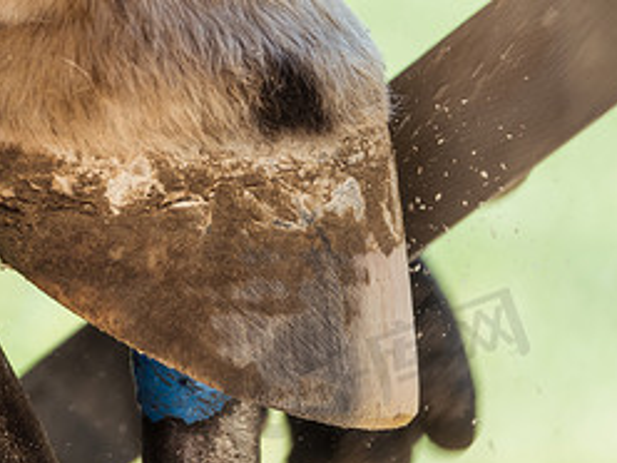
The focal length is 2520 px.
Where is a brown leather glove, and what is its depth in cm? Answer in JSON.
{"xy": [391, 446], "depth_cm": 85.3}
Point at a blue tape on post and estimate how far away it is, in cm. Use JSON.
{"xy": [172, 394], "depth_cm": 70.5}
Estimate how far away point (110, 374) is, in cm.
88.8
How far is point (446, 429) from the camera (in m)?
0.863
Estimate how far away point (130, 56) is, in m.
0.634
